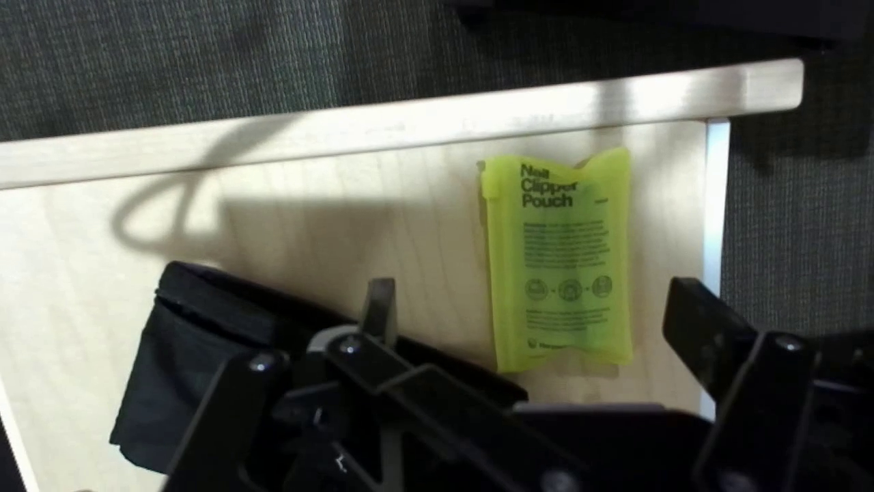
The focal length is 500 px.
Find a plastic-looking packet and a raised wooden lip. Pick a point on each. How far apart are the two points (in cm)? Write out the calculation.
Plastic-looking packet: at (560, 263), depth ≈ 20.2 cm
Raised wooden lip: at (410, 124), depth ≈ 20.4 cm
Offset across the image ≈ 8.3 cm
Depth offset = 20.4 - 20.2 = 0.2 cm
Total distance = √(offset across the image² + depth offset²) = √(8.3² + 0.2²) = 8.3 cm
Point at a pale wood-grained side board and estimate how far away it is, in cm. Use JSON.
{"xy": [68, 273], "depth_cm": 22.2}
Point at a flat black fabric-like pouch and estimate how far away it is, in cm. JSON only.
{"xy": [181, 345], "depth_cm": 19.5}
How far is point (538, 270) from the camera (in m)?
0.206
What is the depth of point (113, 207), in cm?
21.5
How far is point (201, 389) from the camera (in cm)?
20.0
